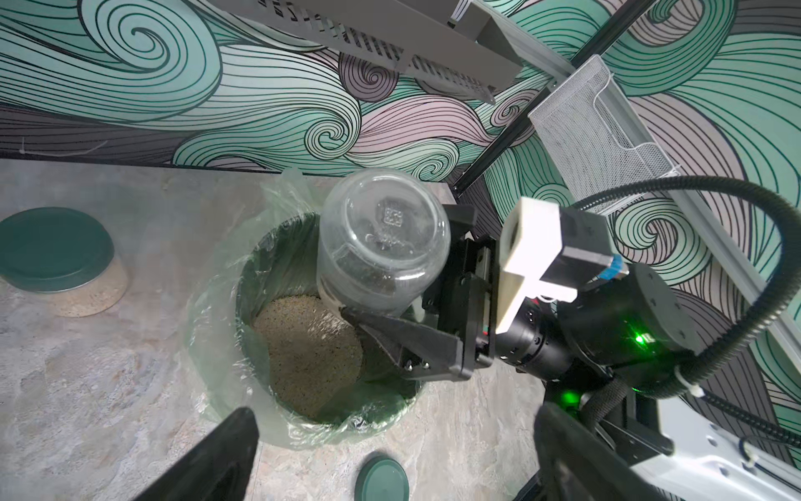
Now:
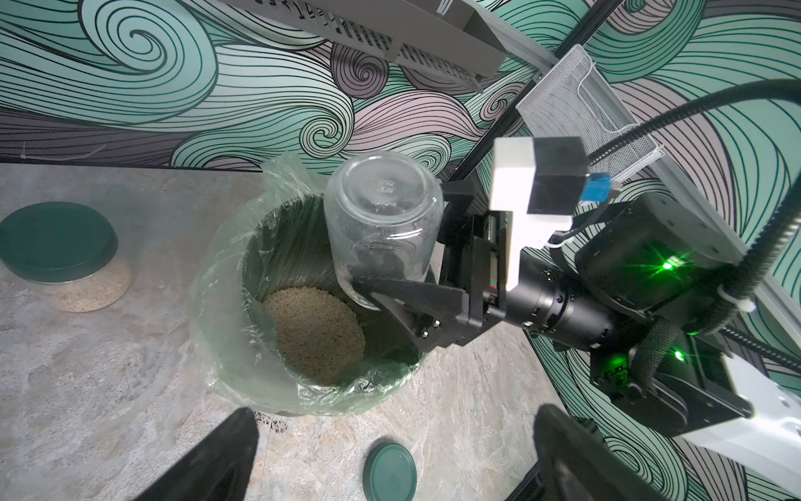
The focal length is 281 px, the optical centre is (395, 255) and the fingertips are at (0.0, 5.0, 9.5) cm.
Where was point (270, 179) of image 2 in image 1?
[270, 196]
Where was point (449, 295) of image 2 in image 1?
[444, 343]
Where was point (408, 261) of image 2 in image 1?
[405, 300]
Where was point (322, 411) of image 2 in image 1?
[313, 447]
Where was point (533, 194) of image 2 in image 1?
[551, 267]
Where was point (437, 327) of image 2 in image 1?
[426, 369]
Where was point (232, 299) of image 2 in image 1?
[225, 330]
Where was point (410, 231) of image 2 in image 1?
[413, 275]
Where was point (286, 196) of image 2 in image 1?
[286, 215]
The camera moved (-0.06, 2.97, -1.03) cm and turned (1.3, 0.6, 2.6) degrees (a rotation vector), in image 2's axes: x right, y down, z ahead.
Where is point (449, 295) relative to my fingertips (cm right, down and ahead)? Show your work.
In image 1: (444, 343)
Lens distortion: small
Without the rotation = (444, 343) rotated by (-1.3, -0.6, -2.6) degrees = (445, 348)
Shift in y = 348 − 295 = 53 px
Pixels from centre = 348 − 255 = 93 px
Depth = (focal length × move down − pixels from centre × move ahead) / shift = (281 × 2.97 − 93 × (-1.03)) / 53 = (834.57 − (-95.79)) / 53 = 930.36 / 53 = 17.6 cm
Right of the camera = (x − centre x) × depth / focal length = (449 − 395) × 17.6 / 281 = 3.4 cm
Down from the camera = (y − centre y) × depth / focal length = (295 − 255) × 17.6 / 281 = 2.5 cm
Offset = (right, down, depth) − fingertips = (3.4, 2.5, 17.6) − (0.0, 5.0, 9.5) = (3.4, -2.5, 8.1) cm
Between the fingers? no
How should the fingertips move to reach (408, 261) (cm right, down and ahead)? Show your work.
In image 1: (405, 300)
Lens distortion: small
Without the rotation = (405, 300) rotated by (-1.3, -0.6, -2.6) degrees = (404, 306)
Shift in y = 306 − 261 = 45 px
Pixels from centre = 306 − 255 = 51 px
Depth = (focal length × move down − pixels from centre × move ahead) / shift = (281 × 2.97 − 51 × (-1.03)) / 45 = (834.57 − (-52.53)) / 45 = 887.1 / 45 = 19.7 cm
Right of the camera = (x − centre x) × depth / focal length = (408 − 395) × 19.7 / 281 = 0.9 cm
Down from the camera = (y − centre y) × depth / focal length = (261 − 255) × 19.7 / 281 = 0.4 cm
Offset = (right, down, depth) − fingertips = (0.9, 0.4, 19.7) − (0.0, 5.0, 9.5) = (0.9, -4.6, 10.2) cm
Between the fingers? no
